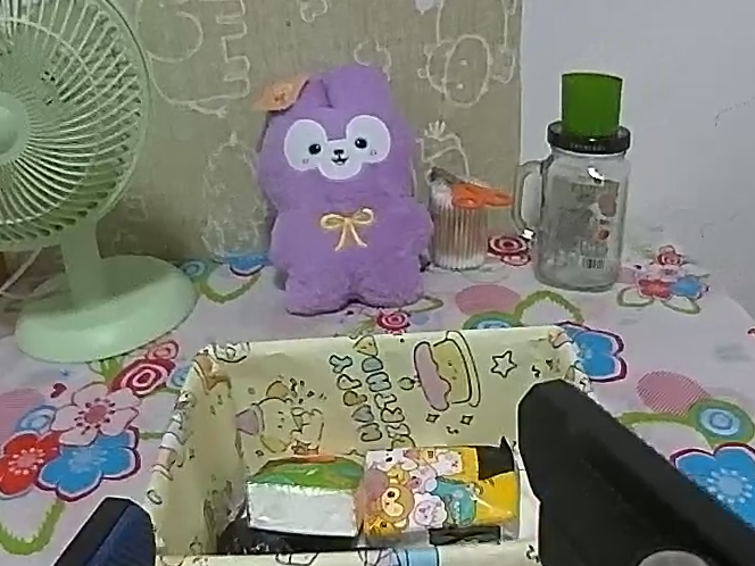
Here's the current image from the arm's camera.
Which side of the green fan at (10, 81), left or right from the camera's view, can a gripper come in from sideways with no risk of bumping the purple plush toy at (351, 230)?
Left
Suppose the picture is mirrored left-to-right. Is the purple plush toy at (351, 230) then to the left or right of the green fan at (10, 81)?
Left
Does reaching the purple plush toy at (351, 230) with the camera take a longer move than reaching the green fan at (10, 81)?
Yes
